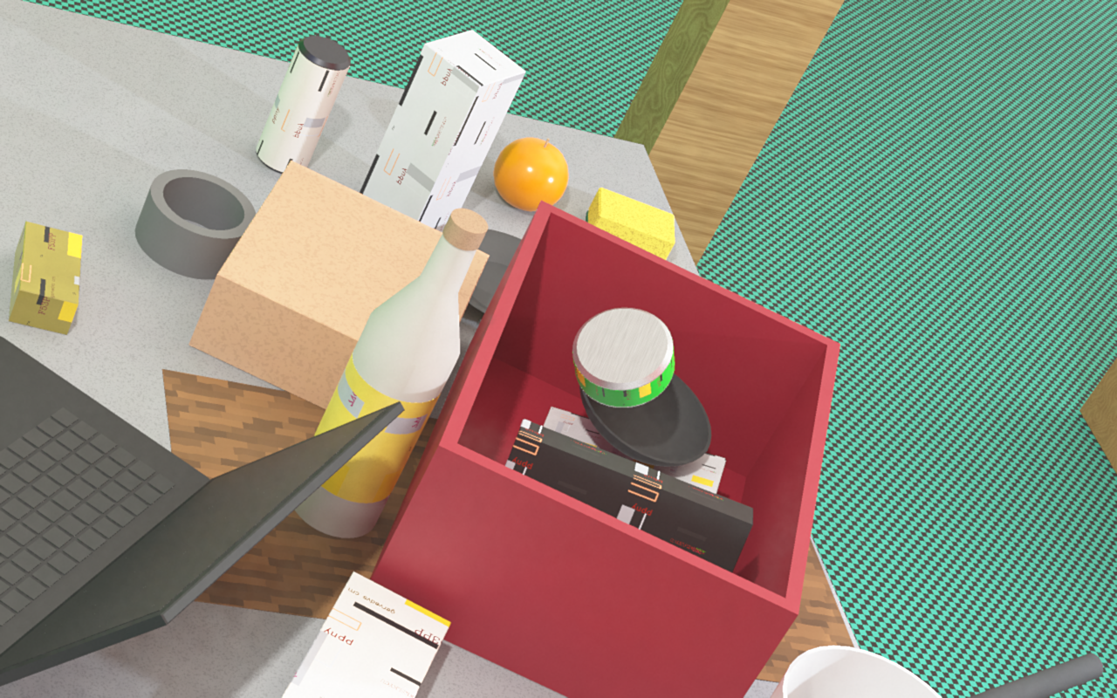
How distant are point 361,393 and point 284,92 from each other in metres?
0.509

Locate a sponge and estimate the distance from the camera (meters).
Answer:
(633,222), 2.325 meters

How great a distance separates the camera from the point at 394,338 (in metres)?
1.714

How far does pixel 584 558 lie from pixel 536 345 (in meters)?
0.408

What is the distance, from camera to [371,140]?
7.586 feet

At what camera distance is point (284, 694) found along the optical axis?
1.607 m

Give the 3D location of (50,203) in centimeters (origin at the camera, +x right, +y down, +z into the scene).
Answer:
(-45.3, -13.0, 200.7)

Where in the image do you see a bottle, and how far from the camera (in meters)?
[393, 372], 1.722 meters

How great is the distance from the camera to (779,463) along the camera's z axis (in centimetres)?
198.2

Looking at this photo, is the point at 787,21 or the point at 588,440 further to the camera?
the point at 787,21

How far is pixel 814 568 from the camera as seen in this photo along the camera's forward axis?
2.051m

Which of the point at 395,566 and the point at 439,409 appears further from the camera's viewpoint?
the point at 439,409

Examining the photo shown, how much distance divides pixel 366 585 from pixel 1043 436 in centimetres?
216.3

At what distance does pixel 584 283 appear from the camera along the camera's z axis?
2.037m

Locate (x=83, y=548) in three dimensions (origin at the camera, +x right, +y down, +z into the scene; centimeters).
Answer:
(-35.3, 14.8, 167.3)

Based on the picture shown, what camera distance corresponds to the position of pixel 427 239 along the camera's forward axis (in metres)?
2.057

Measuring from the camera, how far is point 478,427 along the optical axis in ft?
6.574

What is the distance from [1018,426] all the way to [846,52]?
3.762 ft

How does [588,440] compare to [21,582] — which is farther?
[588,440]
